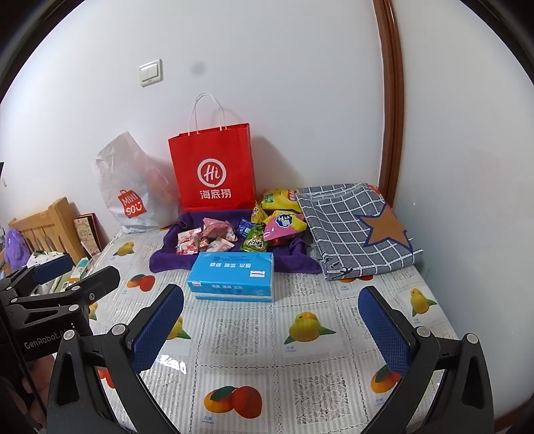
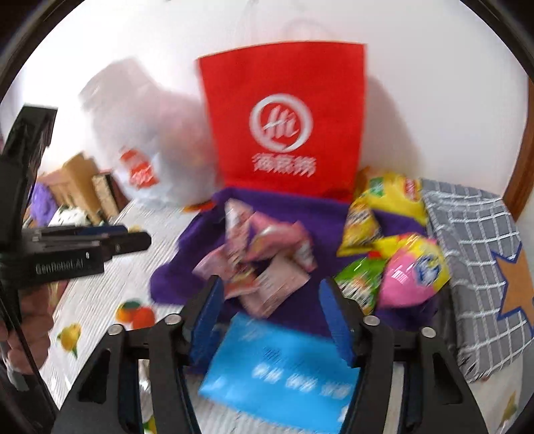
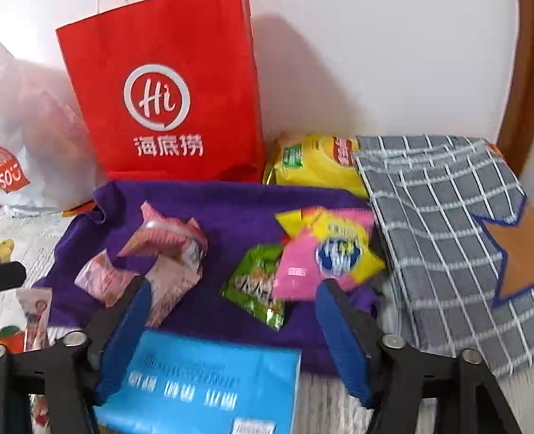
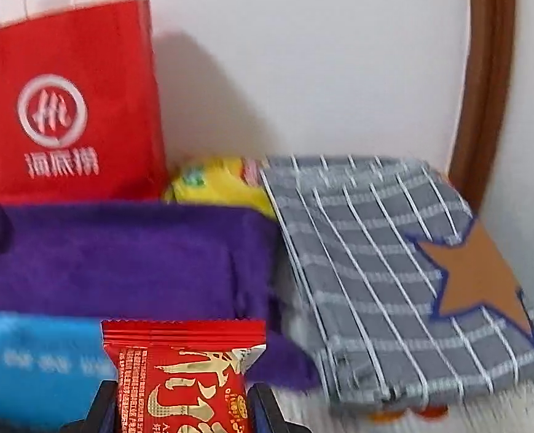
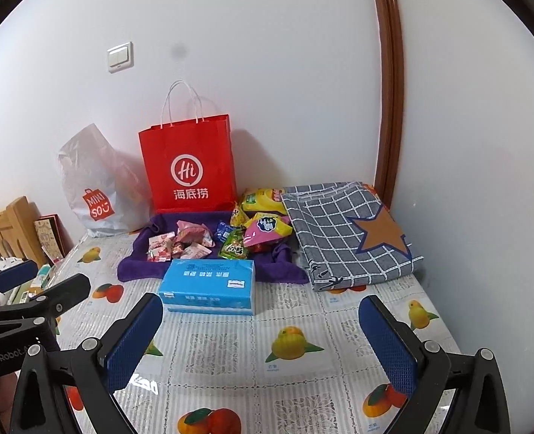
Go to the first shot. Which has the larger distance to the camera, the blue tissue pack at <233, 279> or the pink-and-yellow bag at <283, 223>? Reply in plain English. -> The pink-and-yellow bag is the farther one.
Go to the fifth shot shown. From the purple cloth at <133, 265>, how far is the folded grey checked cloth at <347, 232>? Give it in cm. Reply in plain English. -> Just about 48.3 cm.
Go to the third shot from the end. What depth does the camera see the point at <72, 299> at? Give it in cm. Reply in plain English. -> It's 24.8 cm away.
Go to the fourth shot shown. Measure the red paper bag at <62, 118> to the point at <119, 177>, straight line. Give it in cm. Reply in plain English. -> Just about 9.8 cm.
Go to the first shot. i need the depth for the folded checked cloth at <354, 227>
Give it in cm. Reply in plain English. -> I'd say 51.3 cm.
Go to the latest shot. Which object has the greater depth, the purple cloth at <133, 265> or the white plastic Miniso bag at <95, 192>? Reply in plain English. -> That would be the white plastic Miniso bag.
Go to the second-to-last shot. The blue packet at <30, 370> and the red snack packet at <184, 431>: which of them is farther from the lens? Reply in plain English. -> The blue packet is deeper.
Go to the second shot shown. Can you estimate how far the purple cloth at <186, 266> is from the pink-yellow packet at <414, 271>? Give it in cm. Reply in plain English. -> 27.2 cm or so.
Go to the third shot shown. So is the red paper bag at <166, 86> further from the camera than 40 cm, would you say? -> no
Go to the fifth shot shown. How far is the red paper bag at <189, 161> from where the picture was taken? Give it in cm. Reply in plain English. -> Roughly 53.2 cm from the viewpoint.
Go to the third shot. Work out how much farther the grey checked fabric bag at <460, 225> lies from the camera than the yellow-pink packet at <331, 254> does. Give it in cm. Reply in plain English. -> Around 8.0 cm deeper.
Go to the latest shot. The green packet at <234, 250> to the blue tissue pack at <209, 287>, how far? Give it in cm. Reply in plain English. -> Straight line: 14.0 cm.
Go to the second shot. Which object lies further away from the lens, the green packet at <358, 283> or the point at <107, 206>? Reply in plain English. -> The point at <107, 206> is the farther one.
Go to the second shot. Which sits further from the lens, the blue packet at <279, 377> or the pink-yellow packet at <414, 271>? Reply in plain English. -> I think the pink-yellow packet.
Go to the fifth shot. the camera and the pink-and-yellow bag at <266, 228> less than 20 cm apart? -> no
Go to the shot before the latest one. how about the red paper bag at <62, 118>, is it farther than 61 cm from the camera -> no
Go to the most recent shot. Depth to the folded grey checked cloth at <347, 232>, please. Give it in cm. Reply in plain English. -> Its depth is about 51.9 cm.
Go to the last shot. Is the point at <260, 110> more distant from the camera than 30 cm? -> yes
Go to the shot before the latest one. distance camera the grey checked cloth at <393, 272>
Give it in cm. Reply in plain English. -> Looks like 37.0 cm.
